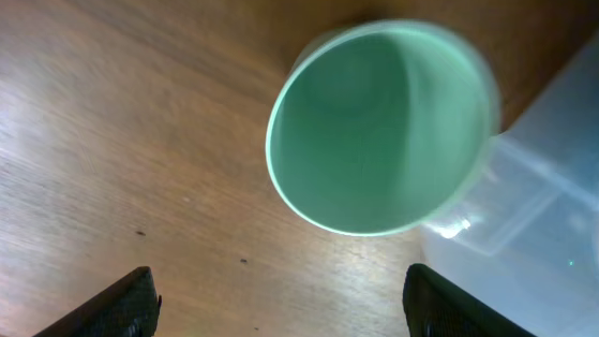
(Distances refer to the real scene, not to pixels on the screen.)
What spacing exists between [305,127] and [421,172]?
0.204 feet

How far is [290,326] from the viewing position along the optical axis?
0.29 metres

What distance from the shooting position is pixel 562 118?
0.20m

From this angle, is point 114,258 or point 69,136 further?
point 114,258

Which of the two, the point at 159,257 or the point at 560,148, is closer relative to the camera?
the point at 560,148

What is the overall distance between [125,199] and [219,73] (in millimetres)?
110

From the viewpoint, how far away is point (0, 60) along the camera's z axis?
184 millimetres

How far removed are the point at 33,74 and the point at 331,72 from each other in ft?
0.55

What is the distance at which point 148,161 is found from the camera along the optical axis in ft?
0.71

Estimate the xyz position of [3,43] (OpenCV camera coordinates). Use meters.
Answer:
(-0.162, -0.068, 0.180)

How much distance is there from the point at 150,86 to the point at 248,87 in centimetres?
5.6

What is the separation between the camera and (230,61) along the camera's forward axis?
0.614ft

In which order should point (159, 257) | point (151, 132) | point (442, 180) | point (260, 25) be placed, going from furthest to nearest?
point (159, 257), point (151, 132), point (260, 25), point (442, 180)

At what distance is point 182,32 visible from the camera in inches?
7.05

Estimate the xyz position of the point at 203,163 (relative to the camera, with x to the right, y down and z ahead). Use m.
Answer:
(-0.061, -0.003, 0.217)

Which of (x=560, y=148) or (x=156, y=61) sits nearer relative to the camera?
(x=156, y=61)

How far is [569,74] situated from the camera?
0.19m

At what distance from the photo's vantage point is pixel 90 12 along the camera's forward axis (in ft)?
0.57

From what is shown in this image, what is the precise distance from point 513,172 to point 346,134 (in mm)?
115

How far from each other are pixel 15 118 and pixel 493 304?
360 mm

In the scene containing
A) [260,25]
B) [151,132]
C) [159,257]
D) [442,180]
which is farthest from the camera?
[159,257]

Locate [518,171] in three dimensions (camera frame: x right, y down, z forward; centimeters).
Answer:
(13.6, 0.2, 22.1)

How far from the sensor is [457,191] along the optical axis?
0.416 feet
